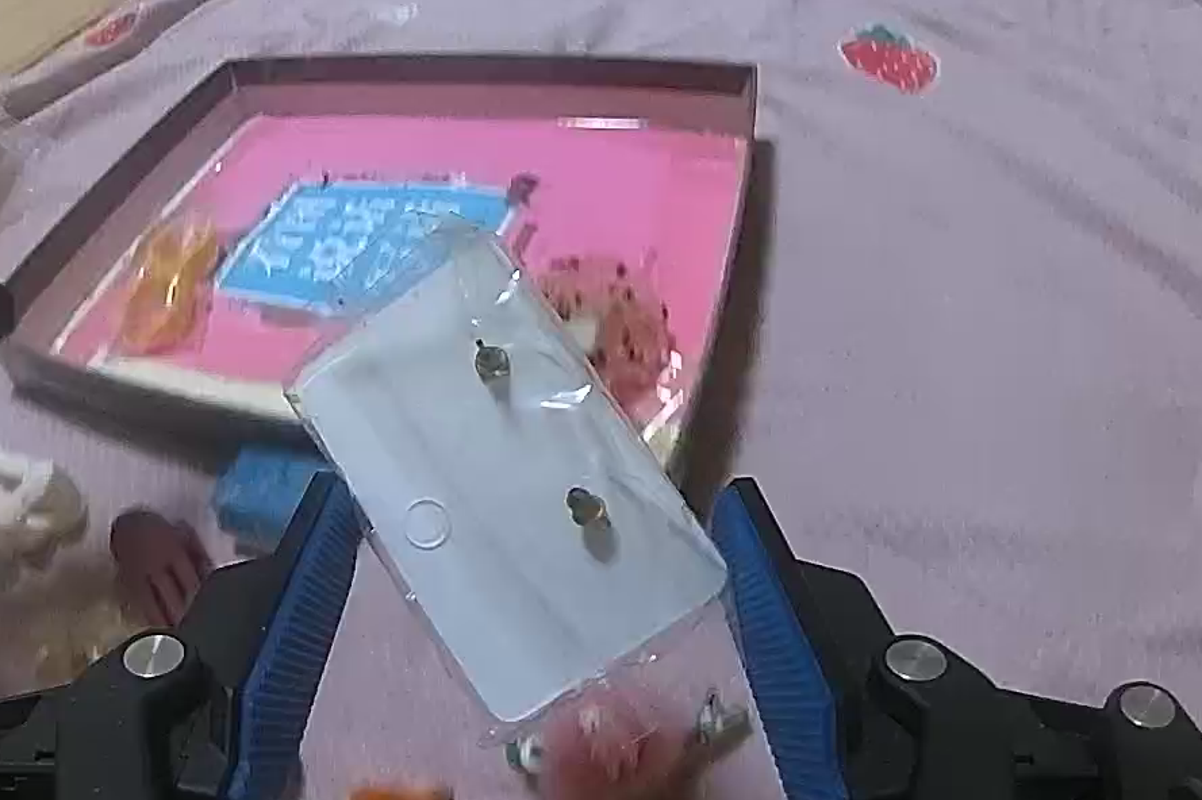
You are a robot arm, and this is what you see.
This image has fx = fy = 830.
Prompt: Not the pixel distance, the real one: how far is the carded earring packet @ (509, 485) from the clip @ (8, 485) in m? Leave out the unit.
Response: 0.244

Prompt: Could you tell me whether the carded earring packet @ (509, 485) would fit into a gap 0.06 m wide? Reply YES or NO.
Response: YES.

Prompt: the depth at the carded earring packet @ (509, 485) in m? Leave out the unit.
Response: 0.116

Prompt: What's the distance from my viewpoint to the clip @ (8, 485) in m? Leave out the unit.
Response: 0.260

